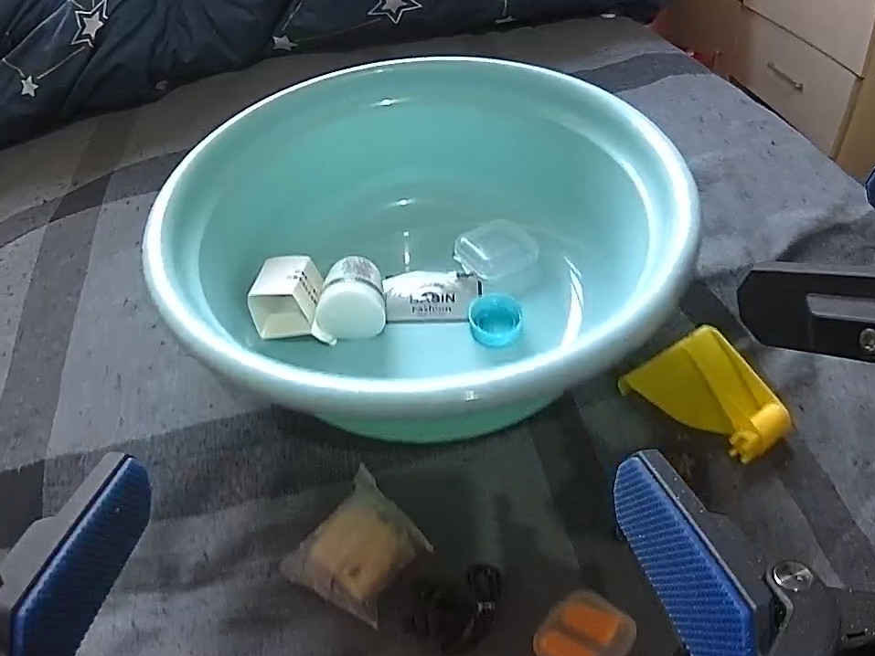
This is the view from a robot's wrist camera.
Does the orange case near <581, 637> come before or after the image centre in a left-to-right scan?
A) before
B) after
Answer:
B
If the white jar is struck on the side facing away from the blue cap near <496, 322>, which way does it get knocked from the camera's view, left or right?
A) right
B) left
Answer:
A
Tapping the blue cap near <496, 322> on its left side as the camera sees it: will that move the blue cap near <496, 322> away from the white jar?
A) no
B) yes
Answer:
B
